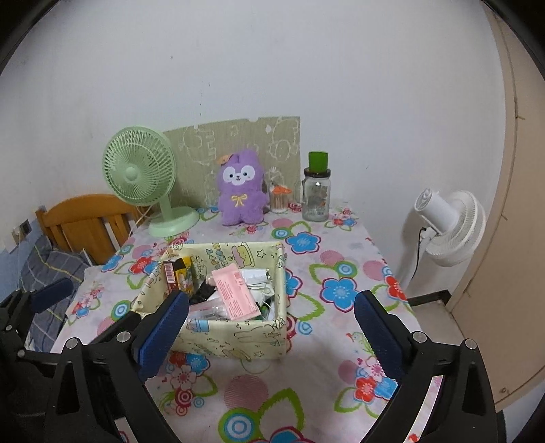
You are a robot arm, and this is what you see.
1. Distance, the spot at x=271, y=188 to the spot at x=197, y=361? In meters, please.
0.490
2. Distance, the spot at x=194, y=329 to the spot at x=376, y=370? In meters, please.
0.245
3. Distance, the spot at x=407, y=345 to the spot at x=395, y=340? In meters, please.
0.006
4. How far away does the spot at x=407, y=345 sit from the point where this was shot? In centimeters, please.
6.2
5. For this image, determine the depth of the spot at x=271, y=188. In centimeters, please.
60.7
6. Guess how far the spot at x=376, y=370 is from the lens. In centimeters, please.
21.7
